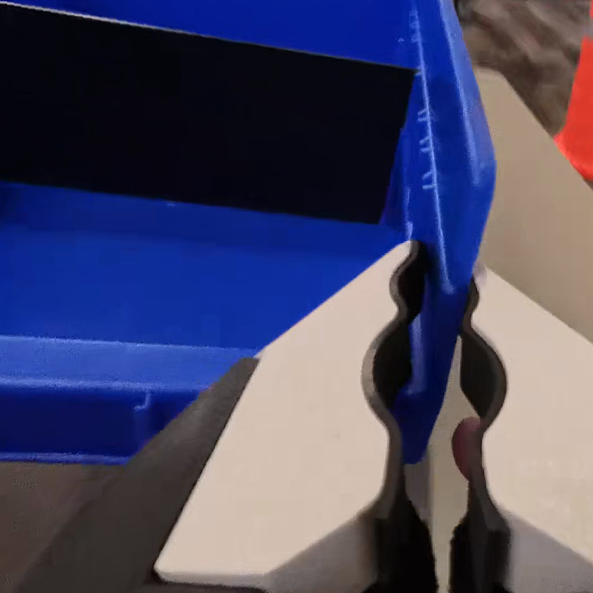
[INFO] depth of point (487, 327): 0.098 metres.
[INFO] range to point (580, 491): 0.065 metres.
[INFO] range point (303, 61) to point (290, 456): 0.179 metres.
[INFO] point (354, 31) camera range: 0.335 metres.
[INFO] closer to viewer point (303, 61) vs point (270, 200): Point (303, 61).
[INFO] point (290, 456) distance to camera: 0.080 metres.
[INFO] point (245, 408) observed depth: 0.090 metres.
